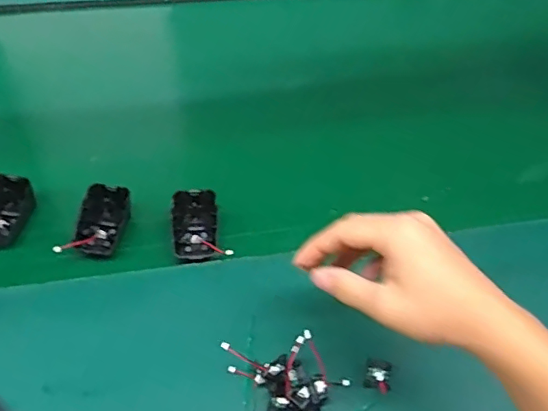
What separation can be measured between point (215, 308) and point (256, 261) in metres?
0.060

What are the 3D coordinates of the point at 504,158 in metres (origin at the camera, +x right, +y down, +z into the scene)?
(0.337, -0.068, 0.753)

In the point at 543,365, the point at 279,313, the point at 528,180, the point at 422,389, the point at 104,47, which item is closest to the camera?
the point at 543,365

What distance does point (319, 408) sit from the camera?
1.313ft

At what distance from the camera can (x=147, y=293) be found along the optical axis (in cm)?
49.4

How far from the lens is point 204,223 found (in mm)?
524

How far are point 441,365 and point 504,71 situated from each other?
1.828 feet

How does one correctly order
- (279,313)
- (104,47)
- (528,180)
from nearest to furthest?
(279,313) < (528,180) < (104,47)

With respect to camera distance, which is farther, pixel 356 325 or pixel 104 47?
pixel 104 47

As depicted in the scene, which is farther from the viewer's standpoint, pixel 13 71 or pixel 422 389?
pixel 13 71

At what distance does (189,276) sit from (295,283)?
0.338ft

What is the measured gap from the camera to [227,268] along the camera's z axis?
50.8cm

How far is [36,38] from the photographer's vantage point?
31.26 inches

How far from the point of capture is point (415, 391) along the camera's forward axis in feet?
1.394

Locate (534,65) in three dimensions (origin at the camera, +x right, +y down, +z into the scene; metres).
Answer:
(0.411, -0.220, 0.813)

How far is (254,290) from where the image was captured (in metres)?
0.500

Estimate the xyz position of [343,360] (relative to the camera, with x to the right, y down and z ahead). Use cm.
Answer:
(6.0, 13.4, 44.6)

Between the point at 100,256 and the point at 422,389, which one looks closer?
the point at 422,389

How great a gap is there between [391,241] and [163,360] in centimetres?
26.6

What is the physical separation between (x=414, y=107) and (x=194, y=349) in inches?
20.93

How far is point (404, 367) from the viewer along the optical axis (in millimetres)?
429

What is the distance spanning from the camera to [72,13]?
822 mm
